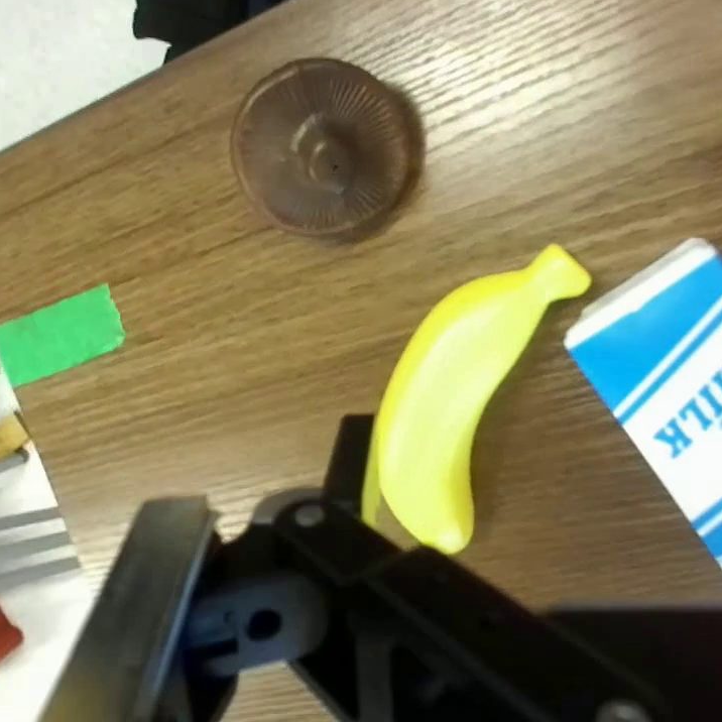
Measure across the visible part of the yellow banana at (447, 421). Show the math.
Actual size ≈ 8.3 cm
Edges: (400, 523), (519, 269)
Size in the image = √((519 - 400)² + (523 - 269)²) = 280 px
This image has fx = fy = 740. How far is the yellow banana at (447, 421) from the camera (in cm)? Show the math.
Distance = focal length × actual size / size in the image = 740 × 8.3 / 280 = 21.9 cm
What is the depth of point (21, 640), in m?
1.339
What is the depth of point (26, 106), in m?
1.207
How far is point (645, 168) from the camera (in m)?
0.205
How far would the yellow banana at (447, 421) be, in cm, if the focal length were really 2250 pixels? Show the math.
Distance = focal length × actual size / size in the image = 2250 × 8.3 / 280 = 66.7 cm
